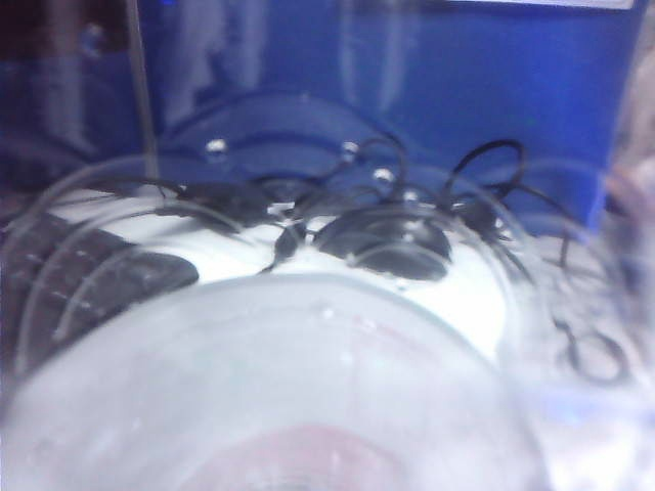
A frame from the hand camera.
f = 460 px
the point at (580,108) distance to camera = 0.49 m
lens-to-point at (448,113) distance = 0.52 m
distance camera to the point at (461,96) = 0.51 m
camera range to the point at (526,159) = 0.52 m
